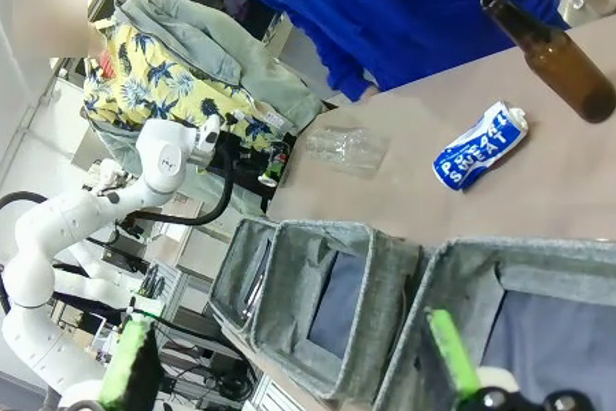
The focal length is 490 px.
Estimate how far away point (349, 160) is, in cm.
97.1
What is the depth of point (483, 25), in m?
0.764
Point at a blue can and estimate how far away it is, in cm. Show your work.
Location: (480, 149)
Endpoints: (467, 130), (495, 161)
Apparent size = √((495 − 467)² + (161 − 130)²) = 42 px
Real size ≈ 5.1 cm
Depth = focal length × real size / apparent size = 490 × 5.1 / 42 = 59.5 cm
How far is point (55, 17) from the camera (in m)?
1.254
